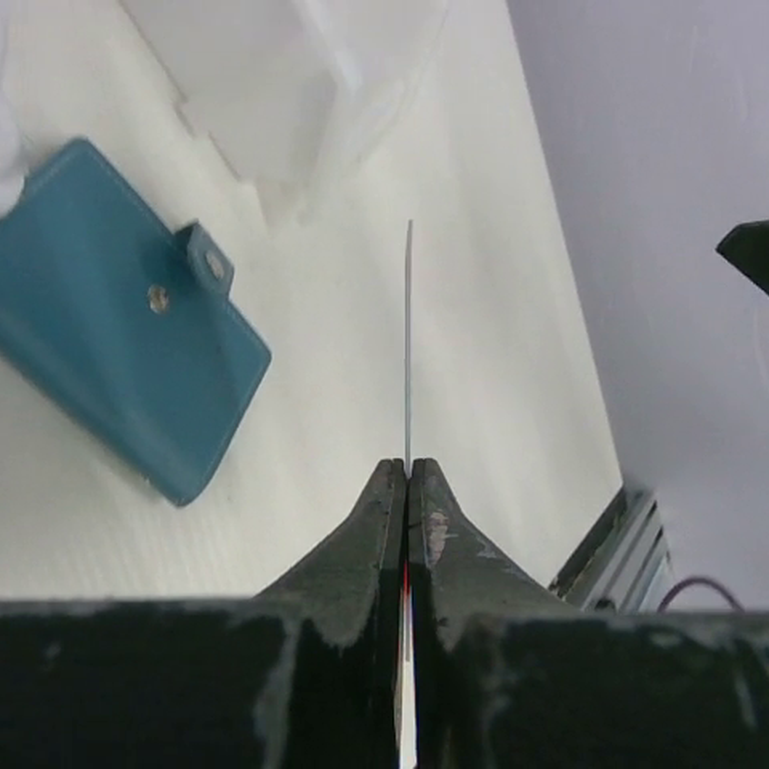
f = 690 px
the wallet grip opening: 9.8 cm.
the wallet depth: 21.2 cm.
